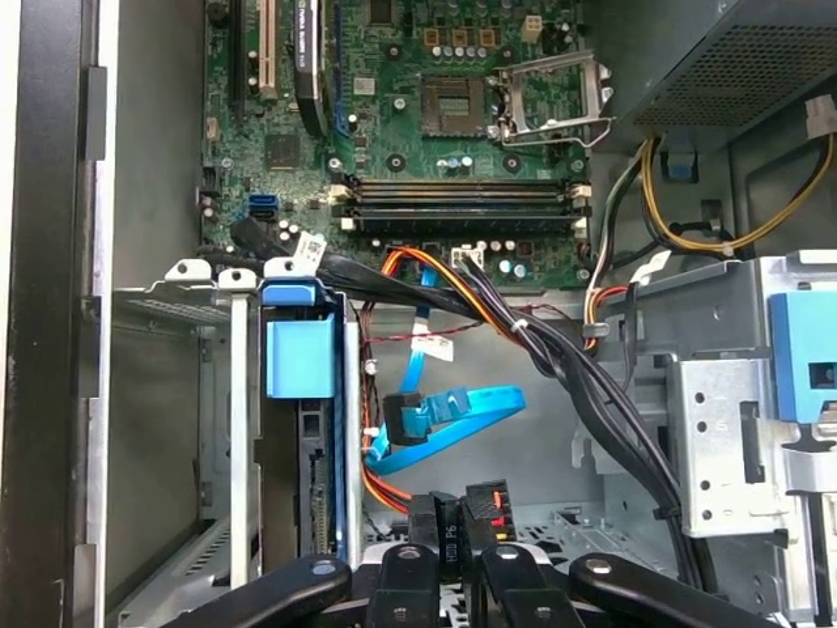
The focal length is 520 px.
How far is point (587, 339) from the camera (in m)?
0.31
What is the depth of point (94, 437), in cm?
16.0
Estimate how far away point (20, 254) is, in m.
0.16
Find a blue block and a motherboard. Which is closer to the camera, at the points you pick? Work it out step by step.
Blue block: pixel (803, 317), depth ~ 17.7 cm
Motherboard: pixel (358, 131), depth ~ 32.9 cm
Depths: 17.7 < 32.9
Answer: blue block
